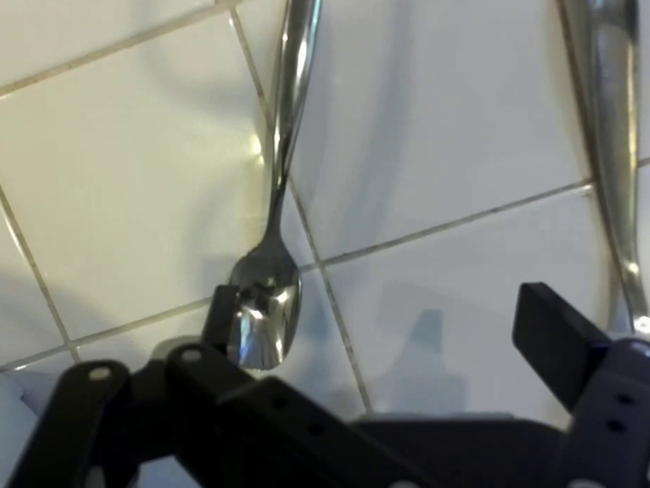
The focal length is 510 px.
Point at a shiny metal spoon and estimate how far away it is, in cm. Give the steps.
Location: (264, 273)
Edge pixels: (259, 369), (285, 11)
Size in the image = √((285 - 259)² + (369 - 11)²) = 359 px
Real size ≈ 14.0 cm
Depth = focal length · real size / size in the image = 510 · 14.0 / 359 = 19.9 cm
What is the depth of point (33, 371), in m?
0.226
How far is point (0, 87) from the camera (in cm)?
20.0
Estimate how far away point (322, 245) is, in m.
0.208
